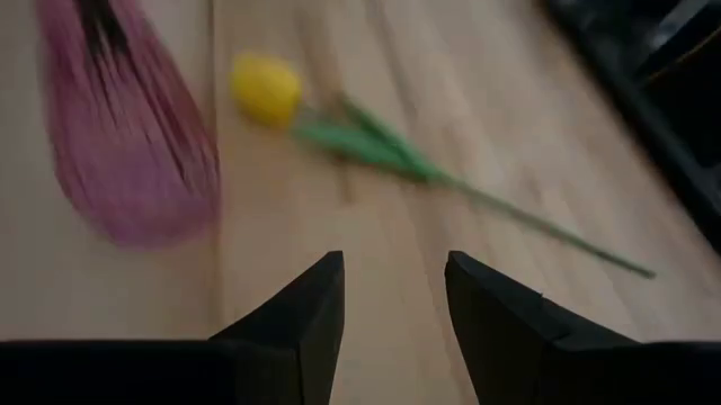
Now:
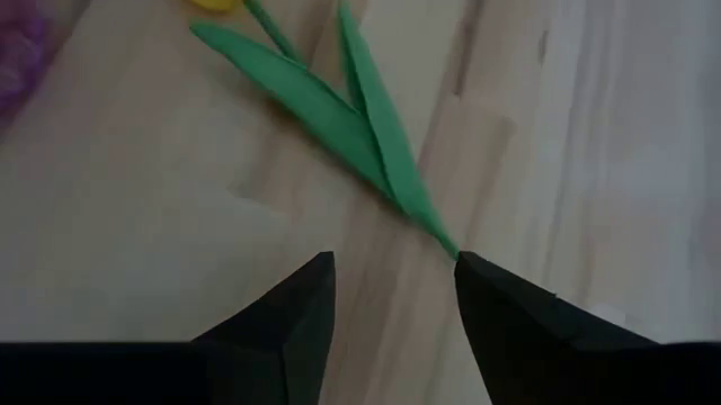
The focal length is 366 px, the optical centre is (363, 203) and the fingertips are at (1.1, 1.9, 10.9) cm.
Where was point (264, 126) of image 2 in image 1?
[333, 167]
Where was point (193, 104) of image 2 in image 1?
[291, 169]
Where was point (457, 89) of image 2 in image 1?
[412, 110]
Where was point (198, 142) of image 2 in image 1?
[307, 188]
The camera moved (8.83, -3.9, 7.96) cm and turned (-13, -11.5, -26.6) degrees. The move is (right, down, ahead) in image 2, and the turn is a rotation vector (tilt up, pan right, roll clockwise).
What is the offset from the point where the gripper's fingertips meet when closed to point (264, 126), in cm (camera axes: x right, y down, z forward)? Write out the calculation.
Match in image 1: (333, 167)
Lens distortion: small
With the camera's turn undone = (333, 167) rotated by (13, 11.5, 26.6) degrees = (445, 89)
Disparity in x = 445 - 264 = 181 px
Pixels from centre = 445 - 363 = 82 px
Depth = (focal length × move right - pixels from centre × move ahead) / disparity = (366 × 8.83 - 82 × 7.96) / 181 = (3231.78 - 652.72) / 181 = 2579.06 / 181 = 14.2 cm
Right of the camera = (x - centre x) × depth / focal length = (264 - 363) × 14.2 / 366 = -3.8 cm
Down from the camera = (y - centre y) × depth / focal length = (126 - 203) × 14.2 / 366 = -3.0 cm
From the fingertips = (right, down, depth) - fingertips = (-3.8, -3.0, 14.2) - (1.1, 1.9, 10.9) = (-4.9, -4.9, 3.3) cm
Is that point where the fingertips would close? no
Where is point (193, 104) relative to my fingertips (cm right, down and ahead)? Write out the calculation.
Match in image 1: (291, 169)
Lens distortion: small
With the camera's turn undone = (291, 169) rotated by (13, 11.5, 26.6) degrees = (404, 72)
Disparity in x = 404 - 193 = 211 px
Pixels from centre = 404 - 363 = 41 px
Depth = (focal length × move right - pixels from centre × move ahead) / disparity = (366 × 8.83 - 41 × 7.96) / 211 = (3231.78 - 326.36) / 211 = 2905.42 / 211 = 13.8 cm
Right of the camera = (x - centre x) × depth / focal length = (193 - 363) × 13.8 / 366 = -6.4 cm
Down from the camera = (y - centre y) × depth / focal length = (104 - 203) × 13.8 / 366 = -3.7 cm
From the fingertips = (right, down, depth) - fingertips = (-6.4, -3.7, 13.8) - (1.1, 1.9, 10.9) = (-7.5, -5.6, 2.9) cm
Is that point where the fingertips would close? no
